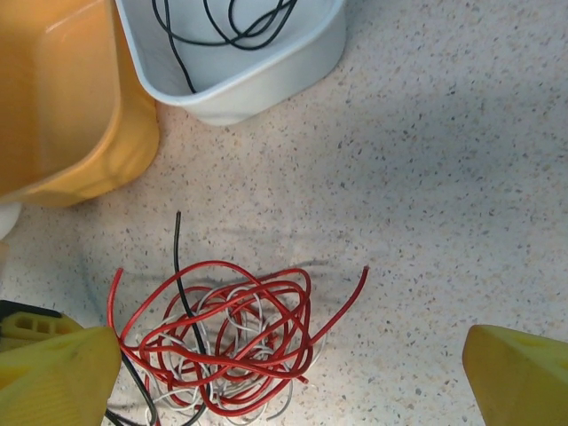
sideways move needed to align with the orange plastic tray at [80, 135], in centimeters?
Estimate: 20.4 cm to the left.

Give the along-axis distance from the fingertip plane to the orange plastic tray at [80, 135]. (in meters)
I'd say 0.270 m.

